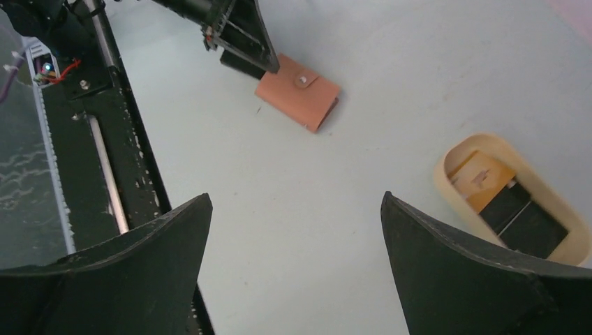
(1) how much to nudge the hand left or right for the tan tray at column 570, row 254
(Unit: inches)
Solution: Right 12.8 inches.
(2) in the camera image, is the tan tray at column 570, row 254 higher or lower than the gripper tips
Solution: Lower.
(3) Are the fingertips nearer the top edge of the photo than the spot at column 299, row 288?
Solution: Yes.
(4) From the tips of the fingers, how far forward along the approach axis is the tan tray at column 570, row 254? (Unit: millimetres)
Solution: Around 60 millimetres.
